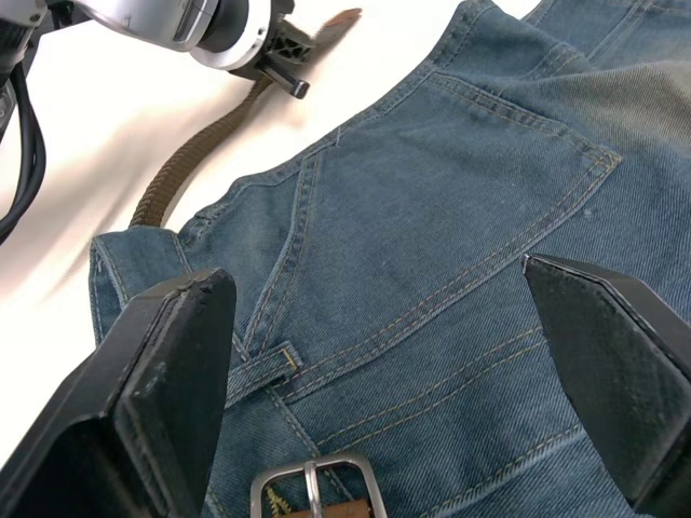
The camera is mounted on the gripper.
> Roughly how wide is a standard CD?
About 12 cm
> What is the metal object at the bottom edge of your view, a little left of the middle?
A belt buckle
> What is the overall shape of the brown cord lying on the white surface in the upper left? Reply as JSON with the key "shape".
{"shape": "long and curved"}
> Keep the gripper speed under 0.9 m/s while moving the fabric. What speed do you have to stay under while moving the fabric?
You have to stay under 0.9 m/s.
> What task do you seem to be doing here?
Handling a garment, perhaps folding it
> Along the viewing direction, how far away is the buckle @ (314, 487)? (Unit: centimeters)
15.0
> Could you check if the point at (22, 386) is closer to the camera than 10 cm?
No.
